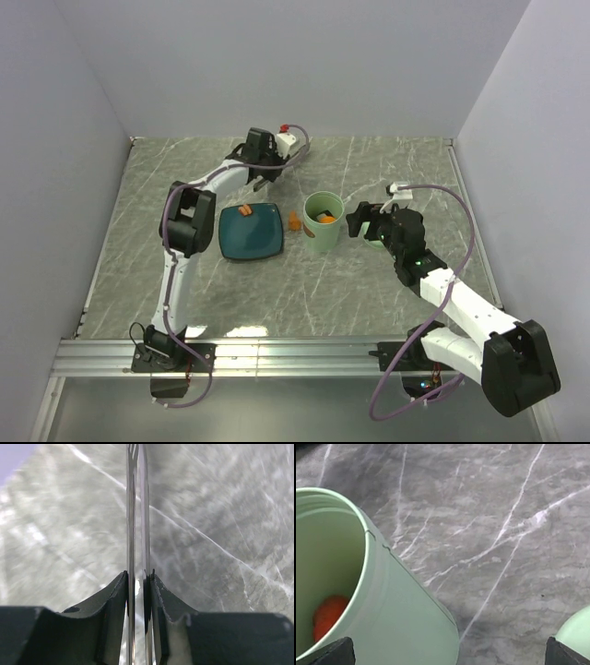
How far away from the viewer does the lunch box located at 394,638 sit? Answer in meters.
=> 0.200
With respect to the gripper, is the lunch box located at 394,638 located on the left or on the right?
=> left
